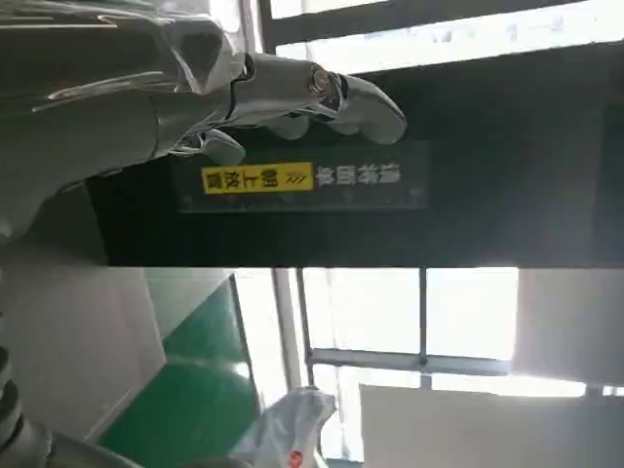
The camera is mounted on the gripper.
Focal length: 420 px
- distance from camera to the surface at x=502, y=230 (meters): 0.278
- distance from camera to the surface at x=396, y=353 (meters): 1.993
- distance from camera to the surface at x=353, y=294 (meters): 1.946
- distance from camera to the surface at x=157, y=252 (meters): 0.356
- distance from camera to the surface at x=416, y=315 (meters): 1.896
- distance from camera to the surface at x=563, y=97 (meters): 0.246
